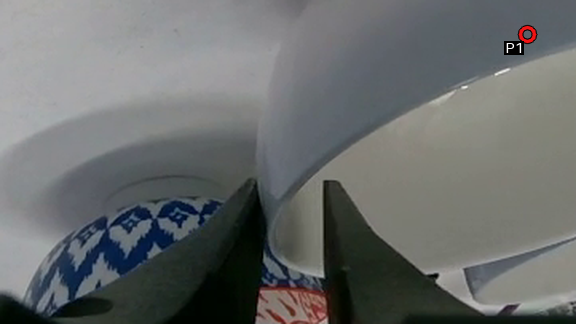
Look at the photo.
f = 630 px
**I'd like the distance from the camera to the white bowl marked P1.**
About 9.0 cm from the camera.

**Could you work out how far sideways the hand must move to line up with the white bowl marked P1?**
About 3.6 cm to the right, I think.

